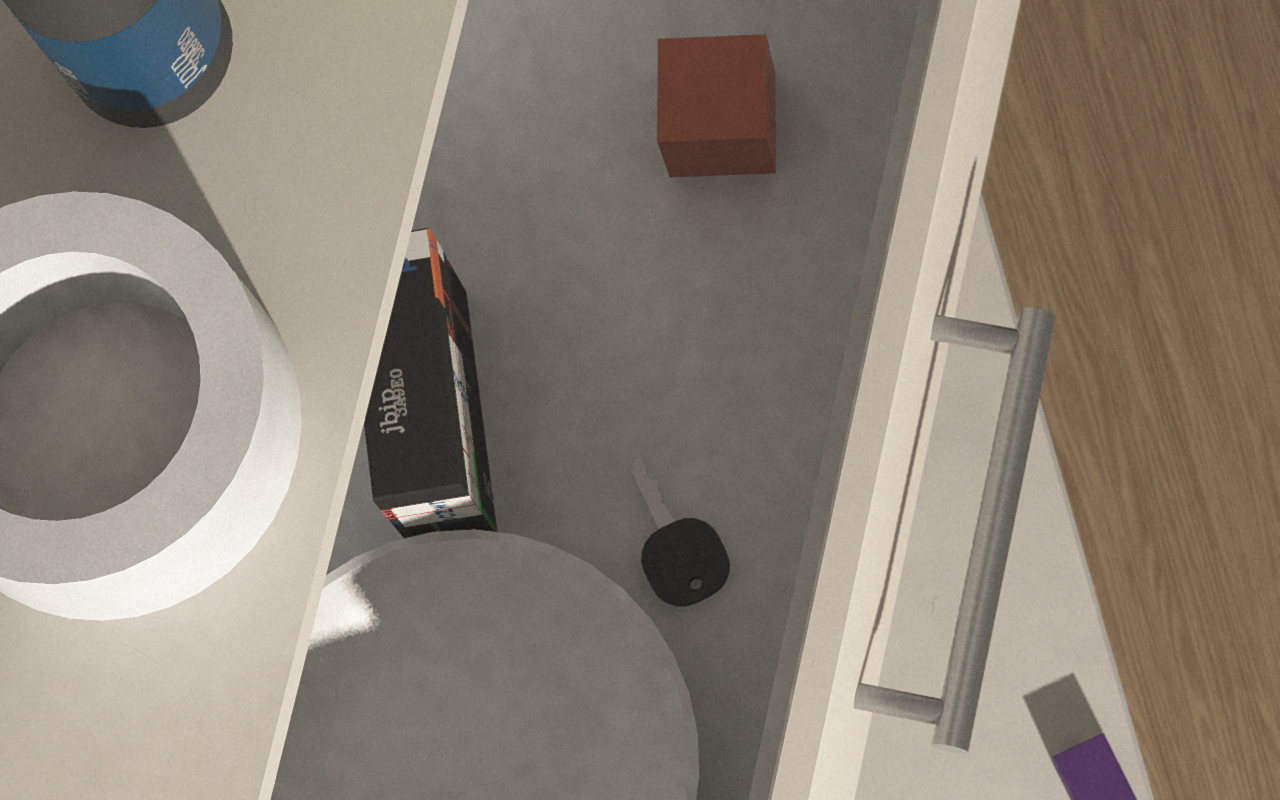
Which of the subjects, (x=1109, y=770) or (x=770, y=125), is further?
(x=1109, y=770)

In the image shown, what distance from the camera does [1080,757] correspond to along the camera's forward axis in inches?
53.29

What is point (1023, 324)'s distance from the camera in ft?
3.440

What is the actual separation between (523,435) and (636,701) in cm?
9.9

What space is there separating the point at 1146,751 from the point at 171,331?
1.411 m

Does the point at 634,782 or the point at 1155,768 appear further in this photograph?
the point at 1155,768

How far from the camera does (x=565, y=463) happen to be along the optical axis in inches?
44.18

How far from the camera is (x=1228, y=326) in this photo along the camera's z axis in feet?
7.807

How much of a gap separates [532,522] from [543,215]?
0.103 m

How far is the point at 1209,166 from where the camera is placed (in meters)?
2.411

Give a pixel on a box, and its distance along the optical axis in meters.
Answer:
[429, 405], 1.060 meters

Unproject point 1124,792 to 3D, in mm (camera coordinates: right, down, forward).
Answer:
(187, 151, 1348)

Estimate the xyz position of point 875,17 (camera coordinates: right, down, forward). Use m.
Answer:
(0.077, -0.126, 1.149)

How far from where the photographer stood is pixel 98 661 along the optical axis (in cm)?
98.1

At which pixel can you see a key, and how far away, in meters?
(679, 551), 1.106 meters

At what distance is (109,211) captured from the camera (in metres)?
0.964

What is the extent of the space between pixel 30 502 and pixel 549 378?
7.90 inches

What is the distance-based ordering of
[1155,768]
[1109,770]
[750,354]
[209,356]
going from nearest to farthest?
1. [209,356]
2. [750,354]
3. [1109,770]
4. [1155,768]

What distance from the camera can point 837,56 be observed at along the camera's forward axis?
1.147 metres
